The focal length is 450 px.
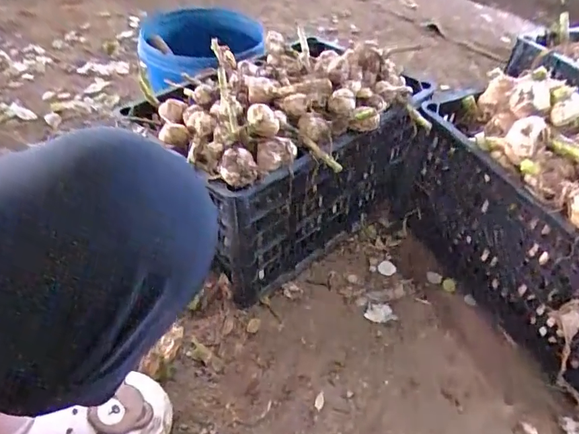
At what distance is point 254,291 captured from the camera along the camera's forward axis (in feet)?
2.265

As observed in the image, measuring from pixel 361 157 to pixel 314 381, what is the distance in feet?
1.110

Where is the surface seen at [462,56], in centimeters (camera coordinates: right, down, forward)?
(56.8, -52.5, 145.9)

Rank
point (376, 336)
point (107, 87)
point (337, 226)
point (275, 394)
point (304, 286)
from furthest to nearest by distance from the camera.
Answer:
1. point (107, 87)
2. point (337, 226)
3. point (304, 286)
4. point (376, 336)
5. point (275, 394)

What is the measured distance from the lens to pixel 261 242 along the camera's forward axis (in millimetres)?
642

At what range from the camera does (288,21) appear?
5.704 ft

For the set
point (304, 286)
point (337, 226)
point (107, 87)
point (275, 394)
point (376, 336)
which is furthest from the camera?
point (107, 87)

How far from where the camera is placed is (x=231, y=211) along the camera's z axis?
0.578 meters

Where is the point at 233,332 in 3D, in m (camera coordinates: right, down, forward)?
(-0.082, 0.168, 0.646)

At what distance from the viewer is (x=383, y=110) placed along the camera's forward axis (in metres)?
0.689

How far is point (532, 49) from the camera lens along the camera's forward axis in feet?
3.271

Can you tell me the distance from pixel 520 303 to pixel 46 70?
51.87 inches

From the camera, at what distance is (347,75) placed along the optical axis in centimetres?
68.0

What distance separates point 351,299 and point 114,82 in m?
0.905

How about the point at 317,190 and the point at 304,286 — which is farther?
the point at 304,286

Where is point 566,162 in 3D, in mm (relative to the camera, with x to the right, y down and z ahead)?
(347, -69, 558)

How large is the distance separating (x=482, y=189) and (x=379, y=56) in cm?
26.6

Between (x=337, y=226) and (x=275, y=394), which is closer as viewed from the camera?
(x=275, y=394)

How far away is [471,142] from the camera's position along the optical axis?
2.128ft

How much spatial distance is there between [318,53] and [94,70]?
2.459 ft

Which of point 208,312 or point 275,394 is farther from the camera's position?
point 208,312

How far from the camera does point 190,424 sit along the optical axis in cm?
57.1

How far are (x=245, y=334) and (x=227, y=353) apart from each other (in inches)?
1.53
